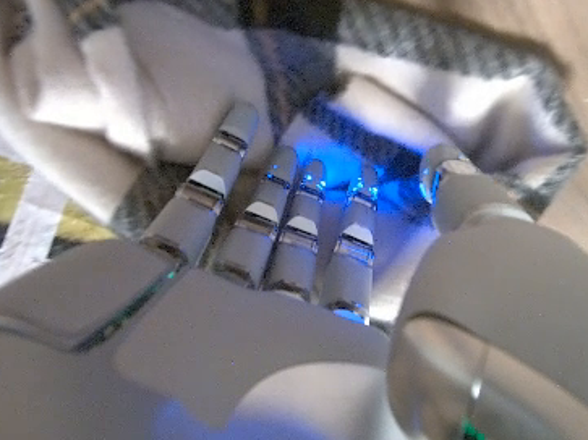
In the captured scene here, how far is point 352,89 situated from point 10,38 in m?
0.13

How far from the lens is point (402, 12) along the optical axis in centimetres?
12.1

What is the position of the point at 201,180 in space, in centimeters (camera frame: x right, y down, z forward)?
(-2.9, -1.2, 11.6)

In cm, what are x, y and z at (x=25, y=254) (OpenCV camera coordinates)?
(-31.4, 3.7, 45.0)

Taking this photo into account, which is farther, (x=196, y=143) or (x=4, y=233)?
(x=4, y=233)

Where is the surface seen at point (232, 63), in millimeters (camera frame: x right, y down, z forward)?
(-23, -55, 136)

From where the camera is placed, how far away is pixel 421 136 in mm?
139

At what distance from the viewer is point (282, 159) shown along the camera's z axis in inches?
5.59

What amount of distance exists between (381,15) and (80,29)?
0.341 feet

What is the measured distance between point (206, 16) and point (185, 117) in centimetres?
3.4

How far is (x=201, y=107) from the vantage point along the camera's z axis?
0.14 metres

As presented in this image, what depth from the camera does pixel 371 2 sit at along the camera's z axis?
0.12 m

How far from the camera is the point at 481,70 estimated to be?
124mm

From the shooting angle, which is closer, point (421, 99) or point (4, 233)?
point (421, 99)

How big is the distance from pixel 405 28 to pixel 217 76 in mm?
71

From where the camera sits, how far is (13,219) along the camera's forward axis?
0.44 metres

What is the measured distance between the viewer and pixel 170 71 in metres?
0.13

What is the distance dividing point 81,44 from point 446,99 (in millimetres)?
132

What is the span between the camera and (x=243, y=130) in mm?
136

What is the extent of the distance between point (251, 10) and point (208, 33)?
0.059ft

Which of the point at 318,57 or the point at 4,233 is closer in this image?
the point at 318,57
